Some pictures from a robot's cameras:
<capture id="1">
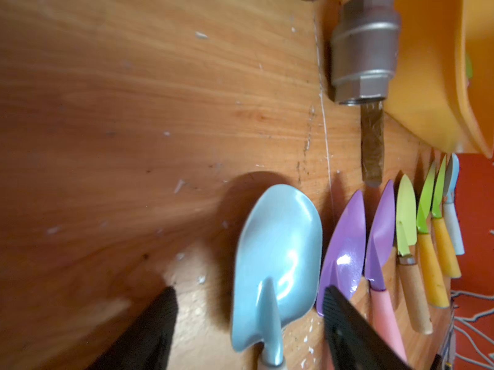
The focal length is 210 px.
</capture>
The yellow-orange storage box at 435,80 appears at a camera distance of 16.1 centimetres.
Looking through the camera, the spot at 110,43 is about 7.9 centimetres away.
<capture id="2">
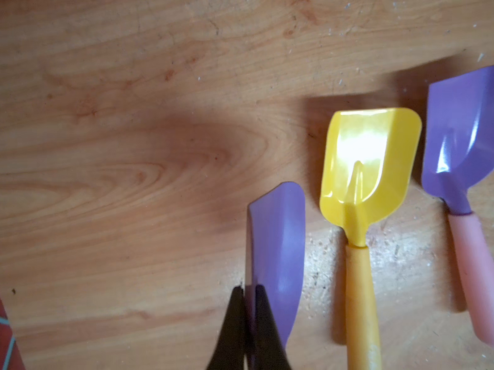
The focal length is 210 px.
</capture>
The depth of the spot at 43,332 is 18.9 centimetres.
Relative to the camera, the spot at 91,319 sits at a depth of 18.8 centimetres.
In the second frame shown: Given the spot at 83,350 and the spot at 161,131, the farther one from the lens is the spot at 83,350.
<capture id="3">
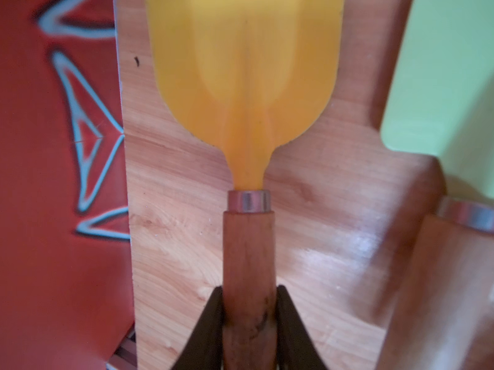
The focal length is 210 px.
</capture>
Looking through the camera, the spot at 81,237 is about 17.6 centimetres away.
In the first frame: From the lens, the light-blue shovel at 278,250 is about 13.6 centimetres away.
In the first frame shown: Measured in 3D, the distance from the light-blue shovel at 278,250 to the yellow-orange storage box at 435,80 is 17.6 centimetres.
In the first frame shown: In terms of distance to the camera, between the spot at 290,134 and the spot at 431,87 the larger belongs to the spot at 431,87.
